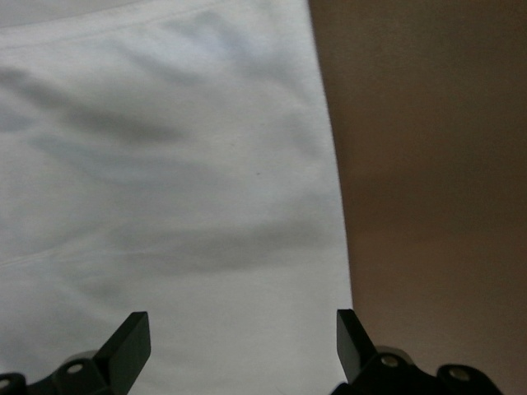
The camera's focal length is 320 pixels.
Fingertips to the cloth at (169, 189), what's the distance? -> approximately 10.2 cm
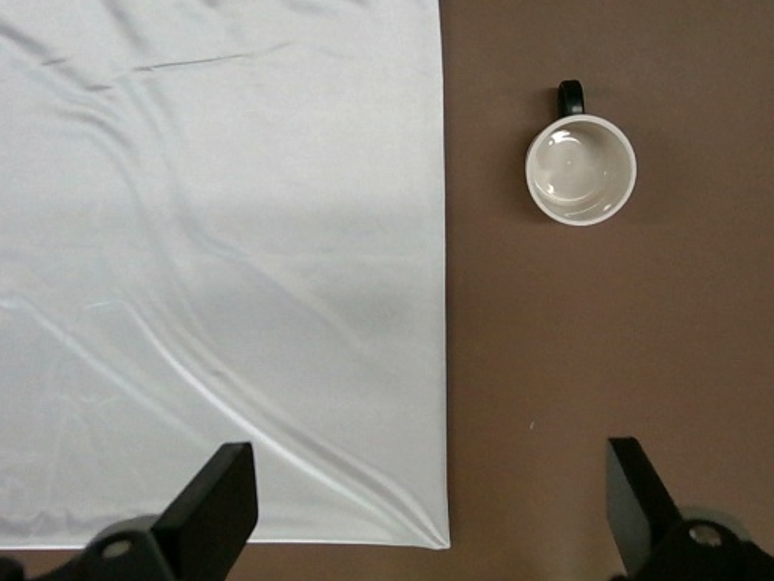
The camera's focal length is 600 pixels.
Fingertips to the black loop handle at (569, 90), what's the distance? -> approximately 42.9 cm
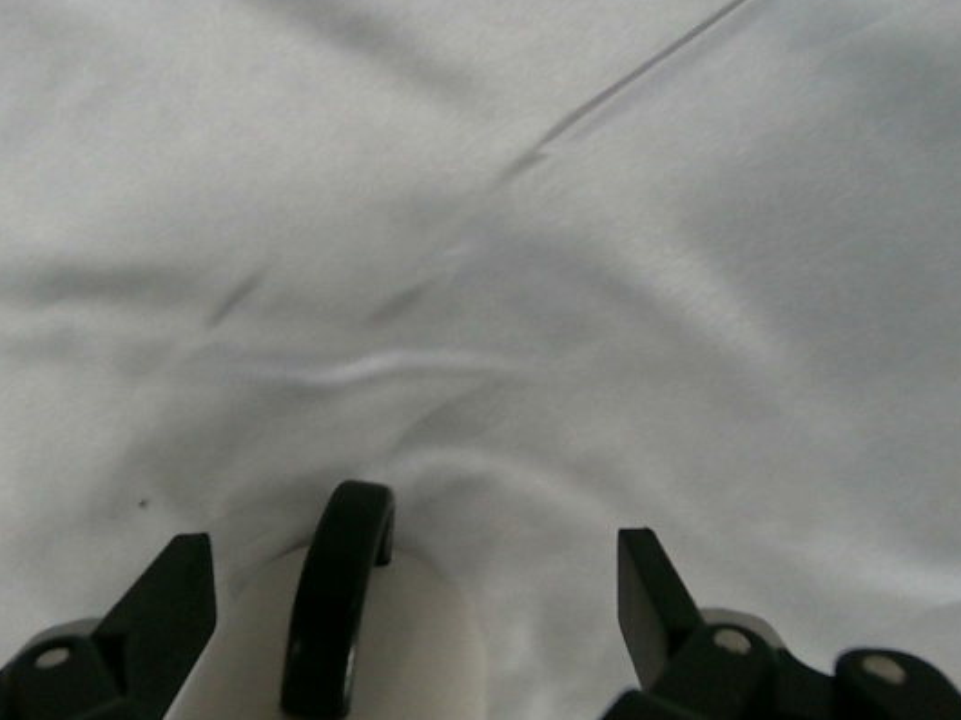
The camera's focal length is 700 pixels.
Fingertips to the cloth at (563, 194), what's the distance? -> approximately 9.9 cm
